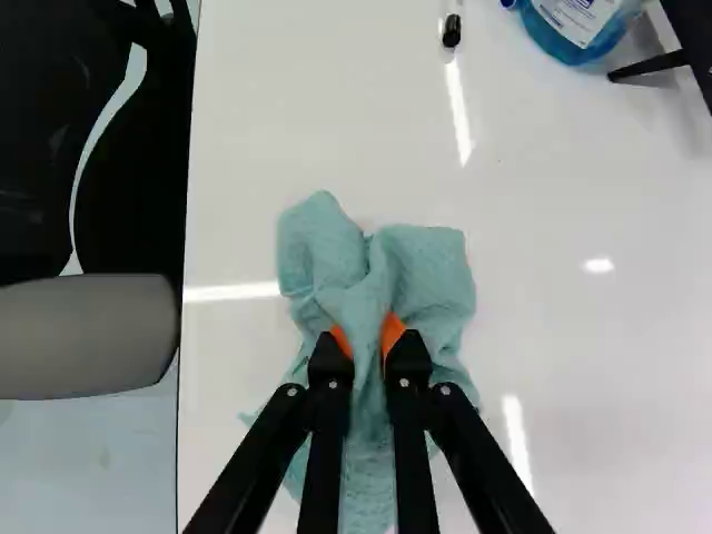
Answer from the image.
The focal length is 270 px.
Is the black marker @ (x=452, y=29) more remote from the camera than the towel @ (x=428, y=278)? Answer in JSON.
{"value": true}
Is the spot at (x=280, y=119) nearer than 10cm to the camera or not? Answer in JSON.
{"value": false}
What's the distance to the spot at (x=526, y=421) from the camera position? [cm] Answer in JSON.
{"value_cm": 19.9}
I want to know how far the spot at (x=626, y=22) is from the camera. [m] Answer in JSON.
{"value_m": 0.225}
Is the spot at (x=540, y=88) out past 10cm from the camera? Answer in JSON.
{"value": true}
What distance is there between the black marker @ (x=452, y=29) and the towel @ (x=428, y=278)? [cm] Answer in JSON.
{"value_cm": 26.5}
